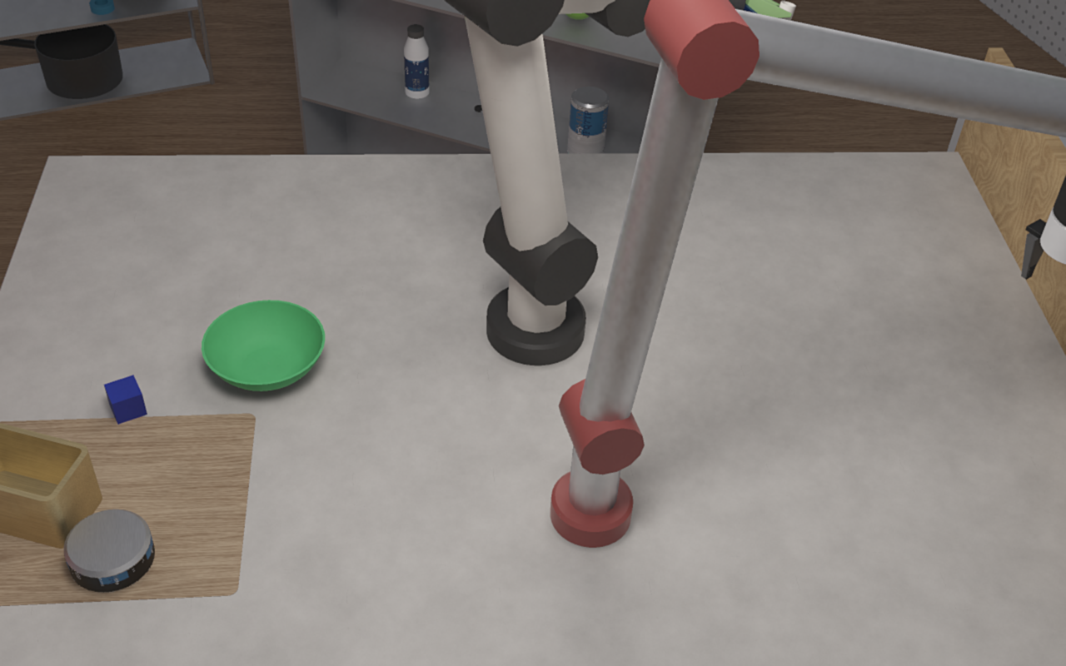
Question: Depth estimate for the can at pixel <109, 550>, please. Measure in m. Return JSON.
Answer: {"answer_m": 1.26}

Question: depth of the spot at pixel <555, 651>
Measure in m. Return JSON.
Answer: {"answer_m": 1.24}

Question: Which is further off, the spot at pixel <367, 245> or the spot at pixel <540, 63>? Return JSON.
Answer: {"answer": "spot at pixel <367, 245>"}

Question: For the block at pixel <126, 399> and the spot at pixel <622, 416>, which is farther from the camera? Return JSON.
Answer: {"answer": "block at pixel <126, 399>"}

Question: If I drew a straight line from the spot at pixel <540, 63> to the bowl at pixel <263, 345>, how long would it be? Measure in m. Return JSON.
Answer: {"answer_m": 0.52}

